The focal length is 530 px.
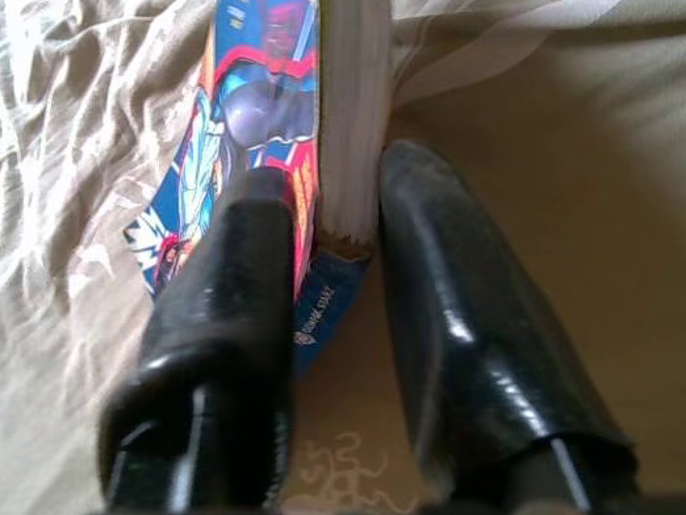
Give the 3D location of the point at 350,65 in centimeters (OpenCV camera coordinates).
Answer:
(0.1, -3.5, 9.5)

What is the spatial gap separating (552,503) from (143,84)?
0.281 meters

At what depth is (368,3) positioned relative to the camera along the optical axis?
0.098 m

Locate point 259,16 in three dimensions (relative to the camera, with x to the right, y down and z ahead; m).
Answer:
(-0.024, -0.070, 0.148)

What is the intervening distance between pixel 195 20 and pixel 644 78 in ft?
0.681

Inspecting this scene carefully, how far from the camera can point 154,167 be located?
265mm

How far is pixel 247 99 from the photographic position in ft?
0.488

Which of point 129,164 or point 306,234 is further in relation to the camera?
point 129,164

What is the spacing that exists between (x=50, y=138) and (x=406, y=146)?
1.021 feet

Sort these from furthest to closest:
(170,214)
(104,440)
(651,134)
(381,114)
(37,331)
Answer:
(37,331), (170,214), (651,134), (381,114), (104,440)

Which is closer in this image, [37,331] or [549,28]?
[549,28]

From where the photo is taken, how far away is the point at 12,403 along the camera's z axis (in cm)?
34.0

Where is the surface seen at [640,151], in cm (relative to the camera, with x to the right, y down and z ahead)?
(7.1, -2.5, 12.6)

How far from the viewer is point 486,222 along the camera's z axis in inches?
2.83

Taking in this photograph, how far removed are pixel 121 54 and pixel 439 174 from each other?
27.9 cm

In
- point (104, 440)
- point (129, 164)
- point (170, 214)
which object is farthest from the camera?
point (129, 164)

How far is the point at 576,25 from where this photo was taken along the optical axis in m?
0.135

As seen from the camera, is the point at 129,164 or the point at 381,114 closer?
the point at 381,114

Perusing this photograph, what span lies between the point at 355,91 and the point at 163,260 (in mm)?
146

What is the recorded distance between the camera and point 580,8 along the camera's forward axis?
5.26 inches

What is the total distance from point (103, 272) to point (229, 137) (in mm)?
168

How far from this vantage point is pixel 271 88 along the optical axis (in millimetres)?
133

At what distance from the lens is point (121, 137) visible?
0.284 metres
